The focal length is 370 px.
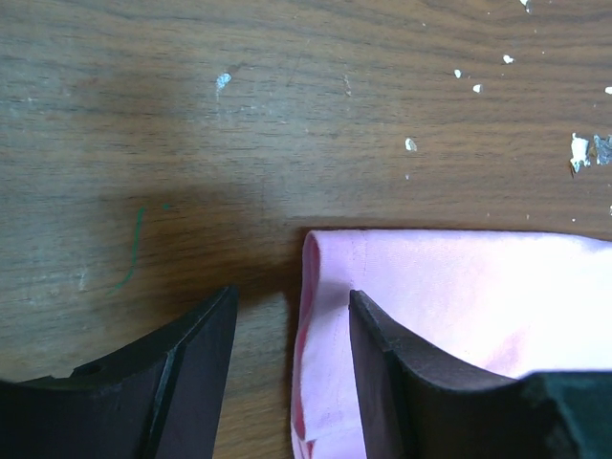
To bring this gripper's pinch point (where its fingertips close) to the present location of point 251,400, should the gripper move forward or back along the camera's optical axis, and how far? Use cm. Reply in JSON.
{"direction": "forward", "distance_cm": 2.3}

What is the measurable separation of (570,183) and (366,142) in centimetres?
13.9

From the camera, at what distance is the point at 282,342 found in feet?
0.55

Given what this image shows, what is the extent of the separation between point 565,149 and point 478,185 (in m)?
0.06

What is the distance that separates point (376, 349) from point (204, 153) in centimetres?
8.9

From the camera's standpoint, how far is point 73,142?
116 millimetres

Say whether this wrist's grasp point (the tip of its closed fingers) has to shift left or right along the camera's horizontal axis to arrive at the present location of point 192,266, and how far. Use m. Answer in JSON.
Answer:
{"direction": "left", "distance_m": 0.038}

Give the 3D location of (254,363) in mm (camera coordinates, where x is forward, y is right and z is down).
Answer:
(166, -26, 58)

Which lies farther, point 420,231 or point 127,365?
point 420,231

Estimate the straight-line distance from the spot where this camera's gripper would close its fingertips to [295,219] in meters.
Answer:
0.03

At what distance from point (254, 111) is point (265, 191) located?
3.0 centimetres

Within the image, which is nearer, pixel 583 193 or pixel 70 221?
pixel 70 221

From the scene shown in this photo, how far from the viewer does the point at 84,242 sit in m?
0.13

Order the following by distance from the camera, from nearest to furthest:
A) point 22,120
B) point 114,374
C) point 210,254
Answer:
point 114,374 → point 22,120 → point 210,254

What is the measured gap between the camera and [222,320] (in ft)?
0.40

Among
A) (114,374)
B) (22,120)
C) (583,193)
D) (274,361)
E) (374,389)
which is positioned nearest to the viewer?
(114,374)

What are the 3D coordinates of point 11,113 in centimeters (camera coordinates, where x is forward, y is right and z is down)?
(10.9, -8.8, -3.5)

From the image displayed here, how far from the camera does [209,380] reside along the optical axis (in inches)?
4.20

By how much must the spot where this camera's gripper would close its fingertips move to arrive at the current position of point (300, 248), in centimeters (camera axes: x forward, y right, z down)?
(1.0, 0.3, -1.8)

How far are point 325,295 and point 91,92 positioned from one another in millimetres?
111

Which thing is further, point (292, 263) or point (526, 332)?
point (526, 332)

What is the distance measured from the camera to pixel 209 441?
108 mm

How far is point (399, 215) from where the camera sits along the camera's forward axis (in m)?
0.17

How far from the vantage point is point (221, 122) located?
132mm

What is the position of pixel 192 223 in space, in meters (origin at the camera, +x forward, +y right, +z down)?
(0.138, -0.044, -0.003)

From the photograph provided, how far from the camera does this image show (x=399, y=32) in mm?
147
